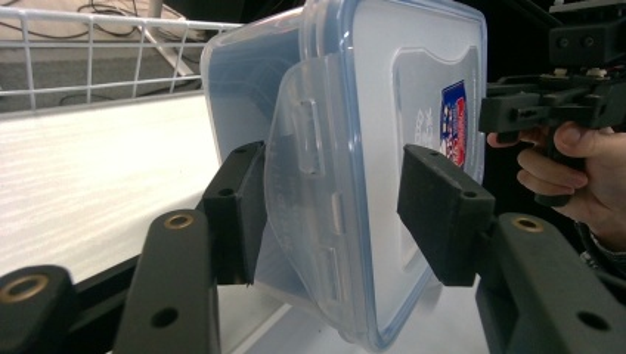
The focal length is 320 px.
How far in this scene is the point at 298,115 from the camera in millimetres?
114

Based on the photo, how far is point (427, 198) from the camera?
9.5 centimetres

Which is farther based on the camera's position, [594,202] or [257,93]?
[594,202]

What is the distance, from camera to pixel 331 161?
11.0 cm

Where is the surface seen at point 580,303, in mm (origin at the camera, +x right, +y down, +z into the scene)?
(45, 21, 53)

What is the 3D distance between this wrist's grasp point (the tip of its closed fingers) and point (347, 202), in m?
0.008

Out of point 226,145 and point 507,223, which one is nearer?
point 507,223

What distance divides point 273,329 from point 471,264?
307 millimetres

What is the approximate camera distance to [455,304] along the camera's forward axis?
50.2 cm

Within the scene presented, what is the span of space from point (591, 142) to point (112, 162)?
47.8cm

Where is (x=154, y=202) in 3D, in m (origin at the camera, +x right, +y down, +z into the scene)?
(-0.188, 0.030, 0.378)

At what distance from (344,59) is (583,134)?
0.231 metres

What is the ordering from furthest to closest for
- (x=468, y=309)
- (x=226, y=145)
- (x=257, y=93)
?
(x=468, y=309) > (x=226, y=145) > (x=257, y=93)

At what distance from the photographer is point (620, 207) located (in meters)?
0.280

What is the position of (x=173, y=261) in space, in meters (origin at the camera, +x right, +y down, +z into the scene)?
(-0.028, 0.017, 0.064)

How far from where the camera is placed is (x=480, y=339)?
47.8 cm

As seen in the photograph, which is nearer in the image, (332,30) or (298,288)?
(332,30)

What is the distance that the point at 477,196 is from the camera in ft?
0.264

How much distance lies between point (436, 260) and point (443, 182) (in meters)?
0.023

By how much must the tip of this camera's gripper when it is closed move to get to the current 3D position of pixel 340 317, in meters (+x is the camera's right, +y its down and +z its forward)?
(0.003, 0.065, 0.041)

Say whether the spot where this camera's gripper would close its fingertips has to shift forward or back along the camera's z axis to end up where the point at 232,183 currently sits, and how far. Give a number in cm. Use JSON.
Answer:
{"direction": "back", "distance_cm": 2.6}

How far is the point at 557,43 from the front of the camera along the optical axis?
265 mm

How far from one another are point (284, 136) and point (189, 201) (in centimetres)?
31.4

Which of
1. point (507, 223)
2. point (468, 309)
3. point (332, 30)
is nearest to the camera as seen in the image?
point (507, 223)

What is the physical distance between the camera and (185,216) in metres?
0.078

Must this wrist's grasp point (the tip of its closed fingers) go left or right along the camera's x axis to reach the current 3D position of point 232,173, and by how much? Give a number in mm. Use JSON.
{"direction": "left", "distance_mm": 33}

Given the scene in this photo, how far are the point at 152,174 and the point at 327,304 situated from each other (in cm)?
33.4
